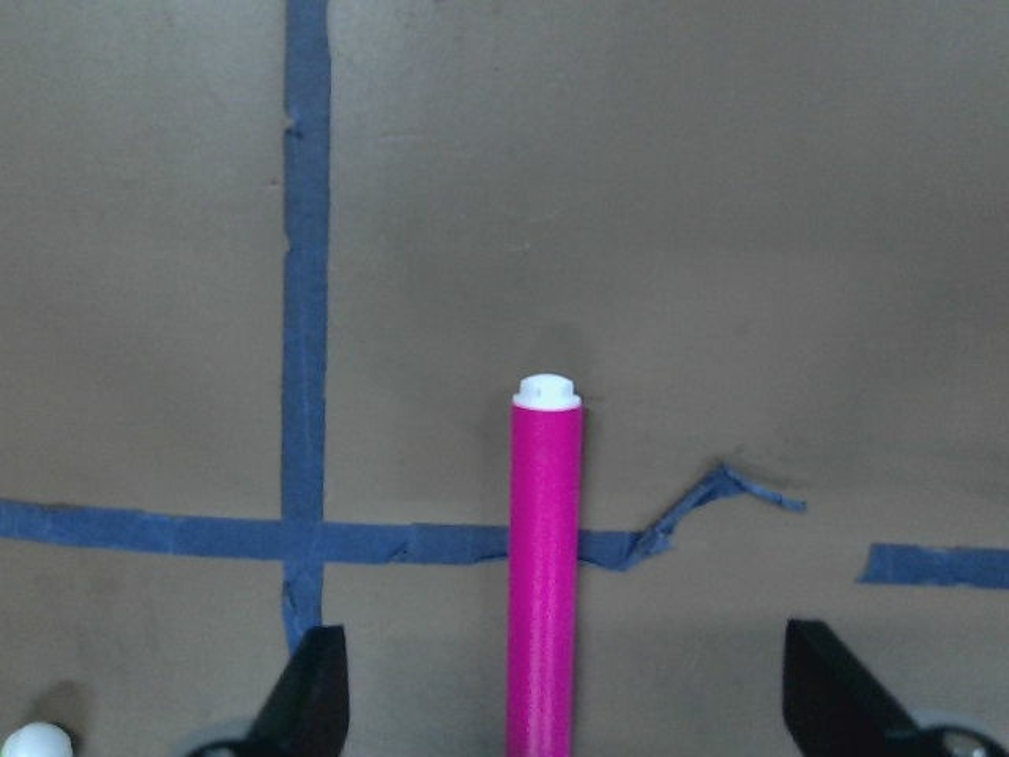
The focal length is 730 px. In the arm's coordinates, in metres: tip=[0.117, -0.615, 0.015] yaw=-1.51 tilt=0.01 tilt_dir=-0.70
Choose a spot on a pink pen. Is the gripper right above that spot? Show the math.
Pink pen: pixel (544, 406)
Spot straight below the gripper: (559, 631)
Gap right in the picture ≈ -0.003 m
Gap up in the picture ≈ 0.052 m
Picture right, in the arm's axes = (cos(yaw), sin(yaw)) = (cos(-1.51), sin(-1.51)) = (0.061, -0.998)
Picture up, in the arm's axes = (-sin(yaw), cos(yaw)) = (0.998, 0.061)
Move = gap right · picture right + gap up · picture up = -0.003 · (0.061, -0.998) + 0.052 · (0.998, 0.061) = (0.052, 0.006) m
New position = tip + move = (0.117, -0.615) + (0.052, 0.006) = (0.169, -0.609) m
Length of the move = √(0.052² + 0.006²) = 0.052 m
Lined up (within 0.02 m)? 0.052 ≥ 0.02, so no
